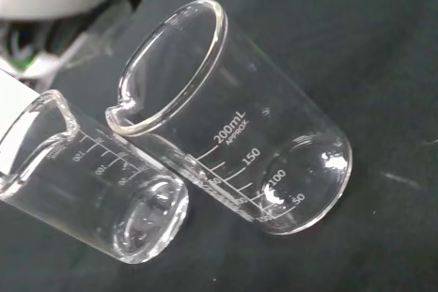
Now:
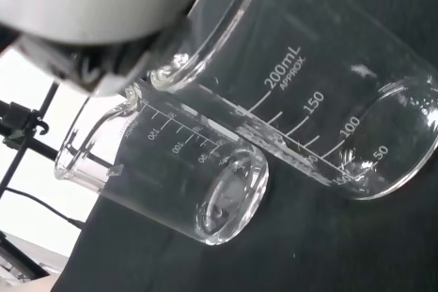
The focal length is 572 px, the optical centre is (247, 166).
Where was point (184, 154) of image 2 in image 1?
[106, 176]
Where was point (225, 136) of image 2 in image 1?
[148, 163]
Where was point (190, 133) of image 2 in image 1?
[114, 158]
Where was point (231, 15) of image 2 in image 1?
[196, 84]
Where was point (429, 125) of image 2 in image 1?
[335, 177]
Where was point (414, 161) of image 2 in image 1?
[322, 207]
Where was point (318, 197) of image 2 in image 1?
[236, 227]
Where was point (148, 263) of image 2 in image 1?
[56, 276]
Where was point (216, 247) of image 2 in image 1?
[134, 266]
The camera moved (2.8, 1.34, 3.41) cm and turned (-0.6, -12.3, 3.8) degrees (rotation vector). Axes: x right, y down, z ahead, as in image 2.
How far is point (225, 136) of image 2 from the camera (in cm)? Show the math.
Match in image 1: (148, 163)
Lens distortion: small
With the camera's turn undone = (148, 163) rotated by (0.6, 12.3, -3.8) degrees = (272, 160)
Parallax in x = 272 - 225 = 47 px
Pixels from centre = 272 - 247 = 25 px
Depth = (focal length · move right - pixels from centre · move ahead) / parallax = (572 · 2.8 - 25 · 3.41) / 47 = (1601.6 - 85.25) / 47 = 1516.35 / 47 = 32.3 cm
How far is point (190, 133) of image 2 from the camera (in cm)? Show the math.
Match in image 1: (114, 158)
Lens distortion: small
With the camera's turn undone = (114, 158) rotated by (0.6, 12.3, -3.8) degrees = (239, 157)
Parallax in x = 239 - 190 = 49 px
Pixels from centre = 239 - 247 = -8 px
Depth = (focal length · move right - pixels from centre · move ahead) / parallax = (572 · 2.8 - (-8) · 3.41) / 49 = (1601.6 - (-27.28)) / 49 = 1628.88 / 49 = 33.2 cm
